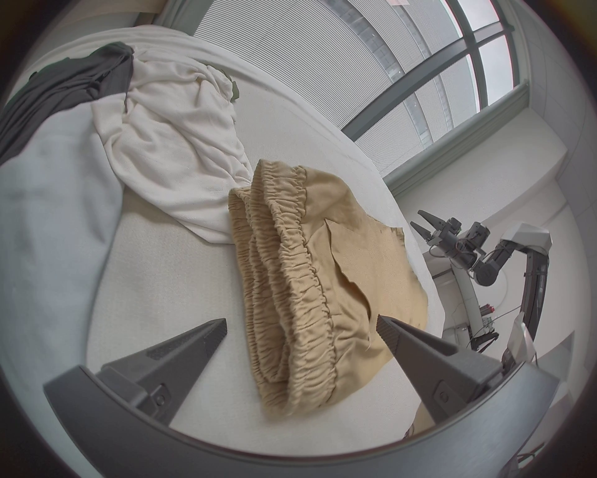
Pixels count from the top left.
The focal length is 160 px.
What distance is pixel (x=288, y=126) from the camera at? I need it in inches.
12 in.
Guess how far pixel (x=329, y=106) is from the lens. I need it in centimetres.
Roughly 101 cm.
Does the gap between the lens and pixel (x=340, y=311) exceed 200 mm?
No.
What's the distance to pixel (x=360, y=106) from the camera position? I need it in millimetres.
I'd say 1030 mm.
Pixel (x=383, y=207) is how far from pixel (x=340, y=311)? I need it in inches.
That's roughly 22 in.
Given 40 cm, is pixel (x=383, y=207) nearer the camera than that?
No.
